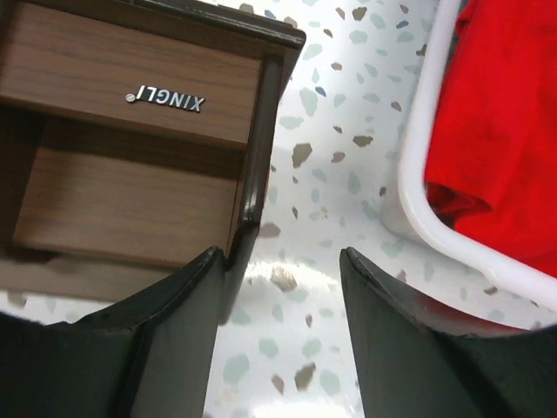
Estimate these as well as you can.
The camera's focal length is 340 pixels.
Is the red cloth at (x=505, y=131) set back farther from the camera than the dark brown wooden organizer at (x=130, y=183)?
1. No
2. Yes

2. Yes

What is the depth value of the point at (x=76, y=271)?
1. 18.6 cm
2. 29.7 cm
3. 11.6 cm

1. 18.6 cm

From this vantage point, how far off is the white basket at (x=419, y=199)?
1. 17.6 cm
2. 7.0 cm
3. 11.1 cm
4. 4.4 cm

1. 17.6 cm

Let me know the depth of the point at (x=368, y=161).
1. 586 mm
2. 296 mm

2. 296 mm

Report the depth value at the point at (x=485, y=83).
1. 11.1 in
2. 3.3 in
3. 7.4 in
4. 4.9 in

3. 7.4 in

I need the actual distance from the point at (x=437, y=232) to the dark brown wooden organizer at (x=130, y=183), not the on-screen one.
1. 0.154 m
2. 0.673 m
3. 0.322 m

1. 0.154 m

